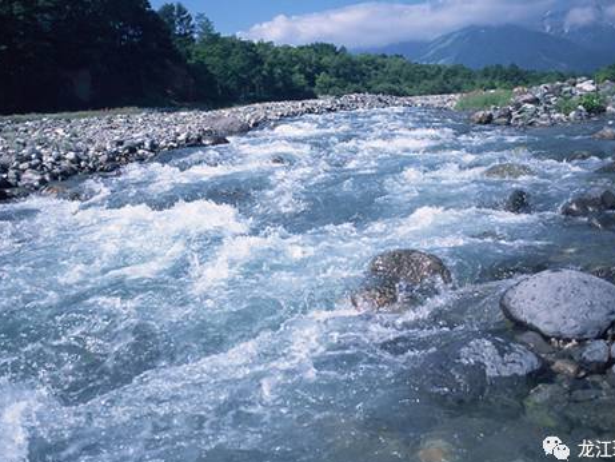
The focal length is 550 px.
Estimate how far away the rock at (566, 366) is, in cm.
562.1
